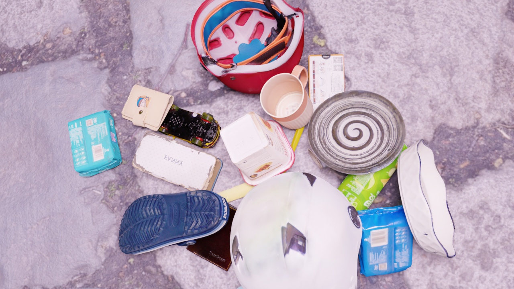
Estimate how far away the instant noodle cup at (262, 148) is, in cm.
70.7
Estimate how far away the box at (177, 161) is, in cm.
76.3
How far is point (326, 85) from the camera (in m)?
0.769
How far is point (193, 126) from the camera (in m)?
0.766
